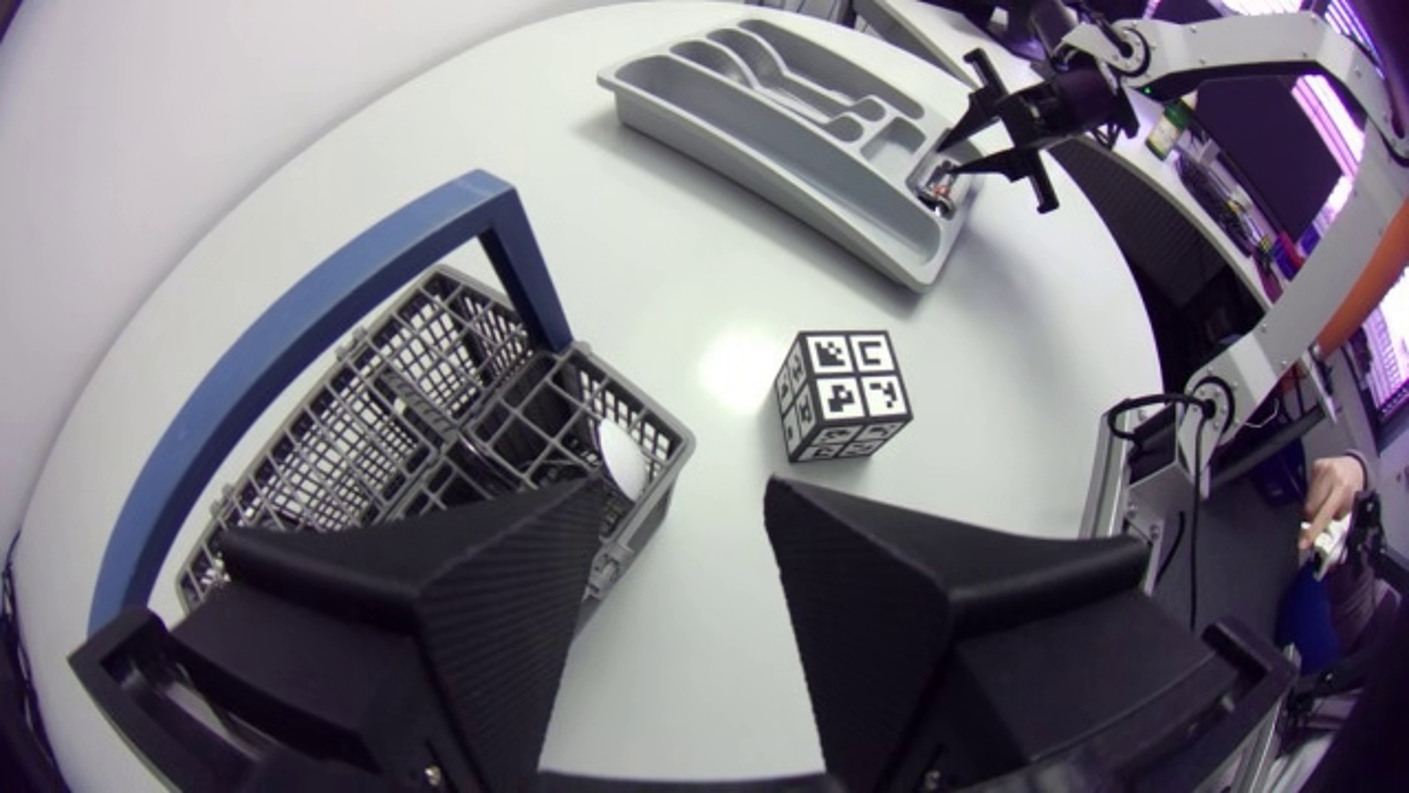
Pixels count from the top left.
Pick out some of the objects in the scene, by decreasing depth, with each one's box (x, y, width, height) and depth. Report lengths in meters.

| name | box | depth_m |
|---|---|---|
| gray cutlery tray | [599, 18, 378, 273] | 0.416 |
| black and white marker cube | [775, 330, 136, 133] | 0.265 |
| white spoon | [597, 421, 52, 81] | 0.150 |

